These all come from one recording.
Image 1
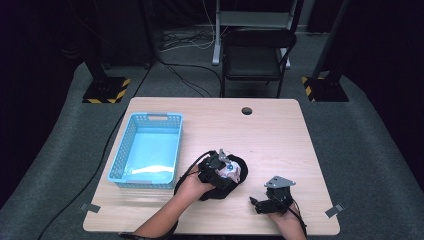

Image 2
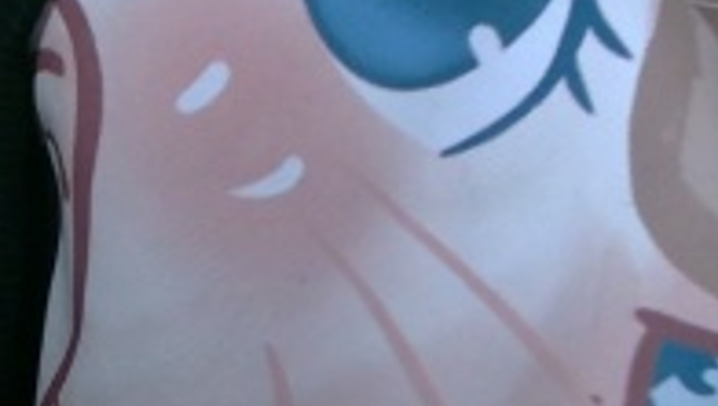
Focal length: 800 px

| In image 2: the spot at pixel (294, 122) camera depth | 2.0 inches. |
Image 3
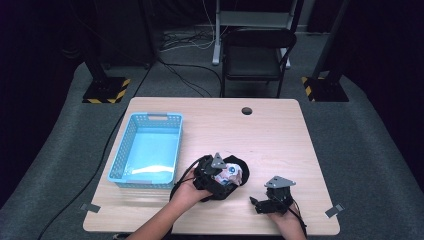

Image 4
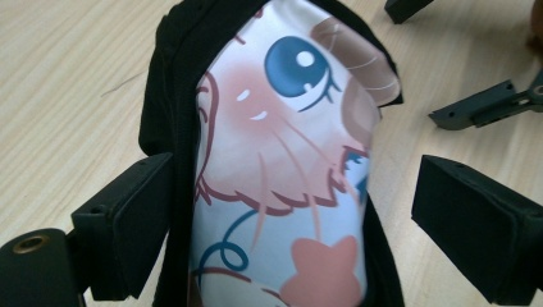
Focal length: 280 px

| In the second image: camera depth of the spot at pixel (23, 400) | 2.4 inches. |
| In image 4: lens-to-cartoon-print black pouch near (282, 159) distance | 3.6 inches. |
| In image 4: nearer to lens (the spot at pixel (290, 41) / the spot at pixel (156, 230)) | The spot at pixel (156, 230). |
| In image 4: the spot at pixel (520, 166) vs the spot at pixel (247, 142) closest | The spot at pixel (247, 142). |
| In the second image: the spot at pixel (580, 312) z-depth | 2.1 inches. |
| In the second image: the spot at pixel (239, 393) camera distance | 1.9 inches. |
